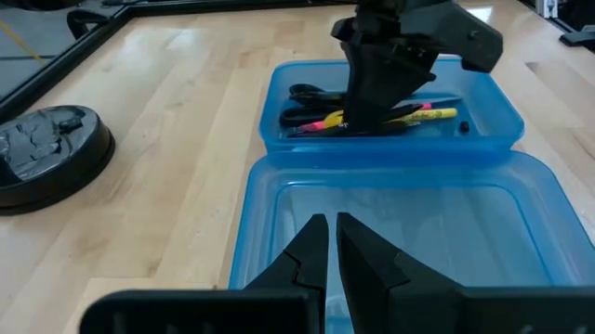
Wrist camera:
how about the scissors located at (x=311, y=92), is it farther than 800 mm from the camera
(yes/no) no
distance camera the box located at (x=409, y=223)
Reply in plain English. Relative to the camera, the box located at (x=409, y=223) sits at a depth of 236 mm.
Quick check: how far is the scissors located at (x=311, y=92) from the surface at (x=27, y=272)? Reply in plain English. Straight-line distance, the scissors located at (x=311, y=92) to the surface at (x=27, y=272): 290 mm.
Check if the surface at (x=359, y=292) is closer to camera than the surface at (x=181, y=223). (yes/no) yes
Checking: how far is the surface at (x=302, y=103) from my camera right now? Reply in plain English. The z-distance from the camera to the surface at (x=302, y=103) is 326 mm.
Is the surface at (x=498, y=120) farther from the camera than the surface at (x=114, y=16), or is it the other way around? Reply in plain English. Between the surface at (x=498, y=120) and the surface at (x=114, y=16), the greater distance from the camera belongs to the surface at (x=114, y=16).
Camera-to-surface at (x=355, y=76) range? Reply in plain English. The depth of the surface at (x=355, y=76) is 238 mm.
